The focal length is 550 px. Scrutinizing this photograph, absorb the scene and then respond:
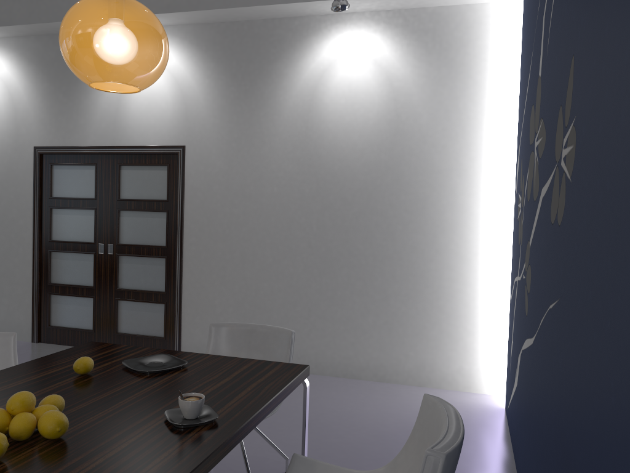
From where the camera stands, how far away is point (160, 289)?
5373 mm

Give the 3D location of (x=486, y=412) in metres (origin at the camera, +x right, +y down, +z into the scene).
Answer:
(1.29, 1.32, 4.10)

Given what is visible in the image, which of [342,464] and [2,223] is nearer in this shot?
[342,464]

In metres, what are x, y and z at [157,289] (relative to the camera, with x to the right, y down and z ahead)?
(-1.56, 0.52, 5.38)

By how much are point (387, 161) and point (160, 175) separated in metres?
2.23

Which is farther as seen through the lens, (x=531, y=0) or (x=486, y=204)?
(x=486, y=204)

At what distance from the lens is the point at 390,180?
4.69 metres

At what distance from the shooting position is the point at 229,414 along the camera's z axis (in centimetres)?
177

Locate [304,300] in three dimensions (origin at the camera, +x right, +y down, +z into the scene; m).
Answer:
(-0.10, 0.57, 4.93)

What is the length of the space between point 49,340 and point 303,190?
3186 mm

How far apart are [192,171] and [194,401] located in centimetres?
378

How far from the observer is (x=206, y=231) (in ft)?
17.0

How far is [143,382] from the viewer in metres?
2.07

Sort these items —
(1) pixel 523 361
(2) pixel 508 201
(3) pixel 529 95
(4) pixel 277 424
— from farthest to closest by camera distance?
(2) pixel 508 201 > (4) pixel 277 424 > (3) pixel 529 95 > (1) pixel 523 361

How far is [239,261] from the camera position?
5091 mm

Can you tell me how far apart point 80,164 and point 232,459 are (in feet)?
12.0

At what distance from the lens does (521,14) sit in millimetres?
4357

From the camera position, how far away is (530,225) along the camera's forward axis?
9.79 feet

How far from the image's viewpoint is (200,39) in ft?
16.8

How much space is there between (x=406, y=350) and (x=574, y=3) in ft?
10.9

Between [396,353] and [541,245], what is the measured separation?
2468 mm

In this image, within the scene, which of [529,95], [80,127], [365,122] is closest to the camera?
[529,95]

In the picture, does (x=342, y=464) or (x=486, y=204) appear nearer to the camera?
(x=342, y=464)
